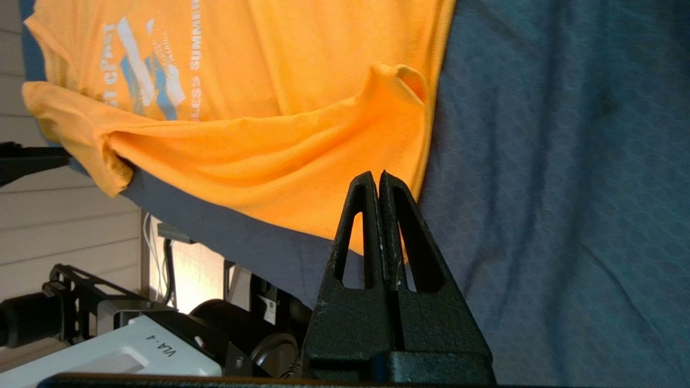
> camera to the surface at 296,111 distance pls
Maybe 25 centimeters.
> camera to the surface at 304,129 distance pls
Maybe 23 centimeters.
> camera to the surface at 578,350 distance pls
Maybe 18 centimeters.
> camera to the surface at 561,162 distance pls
Maybe 16 centimeters.
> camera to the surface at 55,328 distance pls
Maybe 61 centimeters.
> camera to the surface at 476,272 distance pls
Maybe 20 centimeters.
